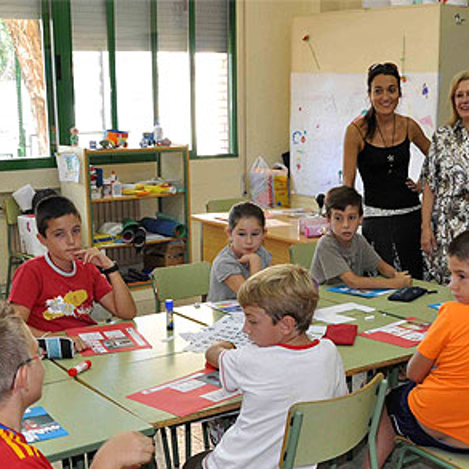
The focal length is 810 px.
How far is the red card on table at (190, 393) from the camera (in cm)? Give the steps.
Endpoints: (127, 396), (239, 393)
True size ≈ 34.8 cm
Size in the image = √((239 − 127)² + (396 − 393)²) = 112 px
Depth = focal length × true size / size in the image = 810 × 34.8 / 112 = 251.7 cm
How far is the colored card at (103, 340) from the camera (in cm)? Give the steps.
Endpoints: (66, 332), (151, 347)
True size ≈ 32.9 cm
Size in the image = √((151 − 66)² + (347 − 332)²) = 86 px
Depth = focal length × true size / size in the image = 810 × 32.9 / 86 = 309.9 cm
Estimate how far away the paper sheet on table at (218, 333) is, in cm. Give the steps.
Endpoints: (180, 336), (244, 323)
True size ≈ 25.3 cm
Size in the image = √((244 − 180)² + (336 − 323)²) = 65 px
Depth = focal length × true size / size in the image = 810 × 25.3 / 65 = 315.3 cm
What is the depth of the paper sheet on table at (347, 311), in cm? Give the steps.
Endpoints: (314, 316), (375, 309)
True size ≈ 27.0 cm
Size in the image = √((375 − 314)² + (316 − 309)²) = 61 px
Depth = focal length × true size / size in the image = 810 × 27.0 / 61 = 358.5 cm
